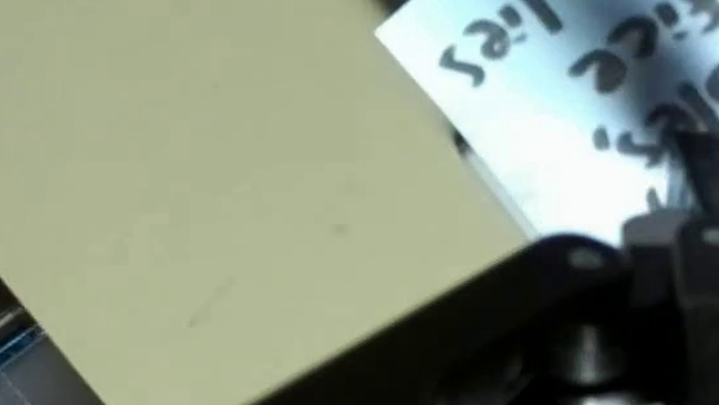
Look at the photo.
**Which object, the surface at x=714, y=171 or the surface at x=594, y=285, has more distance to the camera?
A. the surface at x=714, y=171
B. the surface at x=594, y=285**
A. the surface at x=714, y=171

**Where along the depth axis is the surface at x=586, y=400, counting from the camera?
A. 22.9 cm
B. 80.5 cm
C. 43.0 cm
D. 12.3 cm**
D. 12.3 cm

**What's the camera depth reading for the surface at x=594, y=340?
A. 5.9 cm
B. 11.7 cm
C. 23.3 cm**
B. 11.7 cm

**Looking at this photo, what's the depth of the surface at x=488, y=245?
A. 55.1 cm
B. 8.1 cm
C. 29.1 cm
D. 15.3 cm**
C. 29.1 cm

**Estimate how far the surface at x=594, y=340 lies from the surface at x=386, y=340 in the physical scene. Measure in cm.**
2.9 cm

